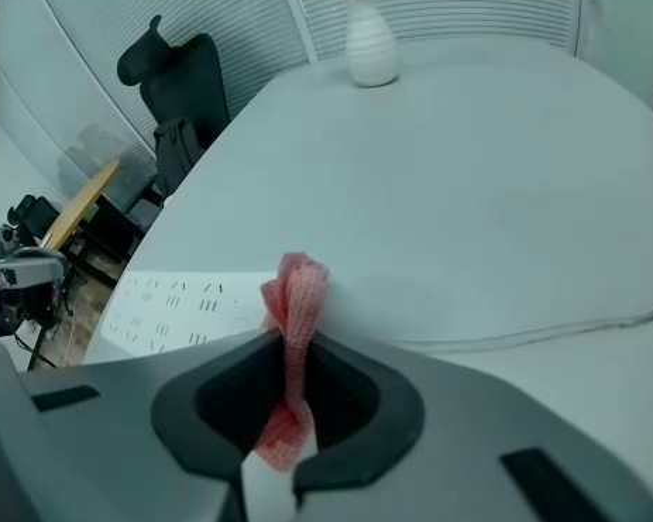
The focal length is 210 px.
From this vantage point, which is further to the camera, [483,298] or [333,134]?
[333,134]

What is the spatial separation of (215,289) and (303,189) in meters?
0.136

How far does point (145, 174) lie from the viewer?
1.128 m

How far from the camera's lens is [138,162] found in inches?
40.80

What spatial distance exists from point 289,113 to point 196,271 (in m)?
0.342

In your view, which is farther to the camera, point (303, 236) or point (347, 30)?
point (347, 30)

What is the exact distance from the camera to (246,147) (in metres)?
0.322

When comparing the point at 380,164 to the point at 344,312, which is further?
the point at 380,164

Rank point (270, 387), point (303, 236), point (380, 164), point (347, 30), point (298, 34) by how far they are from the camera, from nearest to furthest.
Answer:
point (270, 387)
point (303, 236)
point (380, 164)
point (347, 30)
point (298, 34)

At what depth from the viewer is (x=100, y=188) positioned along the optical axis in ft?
2.302

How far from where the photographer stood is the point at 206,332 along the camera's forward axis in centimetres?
13.7

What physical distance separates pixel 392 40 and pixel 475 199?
342mm

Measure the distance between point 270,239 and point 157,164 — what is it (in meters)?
0.923

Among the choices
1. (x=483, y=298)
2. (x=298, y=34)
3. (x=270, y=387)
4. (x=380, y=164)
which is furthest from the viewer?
(x=298, y=34)

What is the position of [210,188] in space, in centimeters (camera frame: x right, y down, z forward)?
(-17.5, -10.8, 28.2)

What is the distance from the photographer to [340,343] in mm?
94

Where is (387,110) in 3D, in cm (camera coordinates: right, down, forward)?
(9.6, -21.6, 26.5)

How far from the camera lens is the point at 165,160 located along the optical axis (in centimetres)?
65.9

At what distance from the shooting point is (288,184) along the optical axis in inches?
9.15

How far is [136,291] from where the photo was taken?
0.575 ft

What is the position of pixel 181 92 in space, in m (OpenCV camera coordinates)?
(-0.560, -0.648, 0.555)

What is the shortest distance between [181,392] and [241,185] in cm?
26.2

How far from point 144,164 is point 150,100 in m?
0.640
